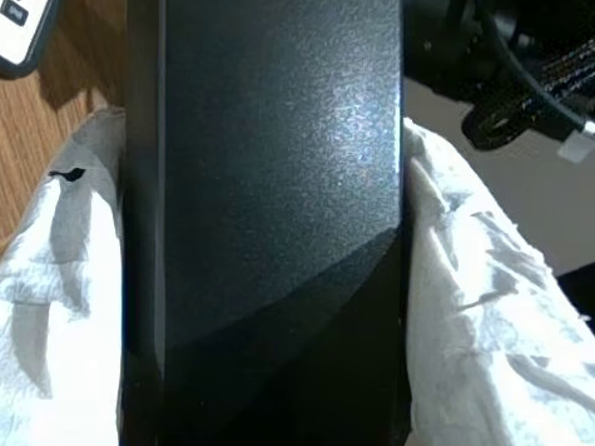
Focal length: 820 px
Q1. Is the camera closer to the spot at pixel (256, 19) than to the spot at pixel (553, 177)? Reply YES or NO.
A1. YES

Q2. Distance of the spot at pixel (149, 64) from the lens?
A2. 8.7 cm

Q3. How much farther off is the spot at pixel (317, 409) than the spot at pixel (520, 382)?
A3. 2.0 cm

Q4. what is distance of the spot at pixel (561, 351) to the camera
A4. 7.7 cm

